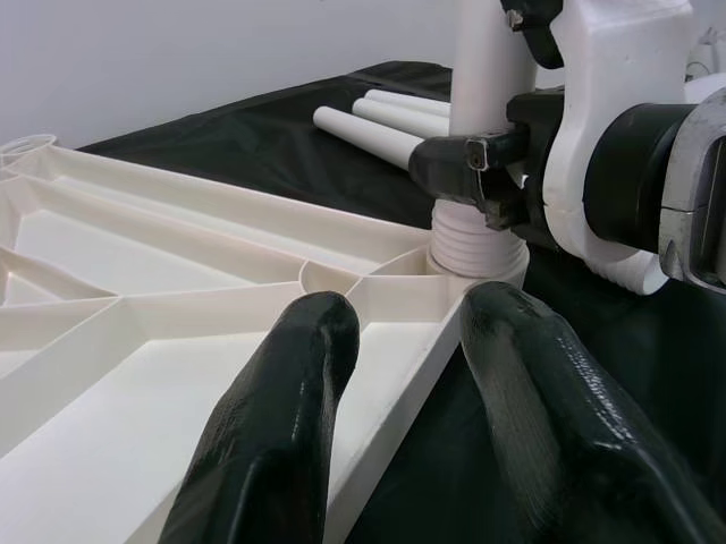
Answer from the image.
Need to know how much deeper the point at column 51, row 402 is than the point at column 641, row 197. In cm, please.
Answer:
6.1 centimeters, approximately.
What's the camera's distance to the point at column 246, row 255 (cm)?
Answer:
Around 26.9 centimeters.
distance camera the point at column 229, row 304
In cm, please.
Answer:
21.5 centimeters or so.
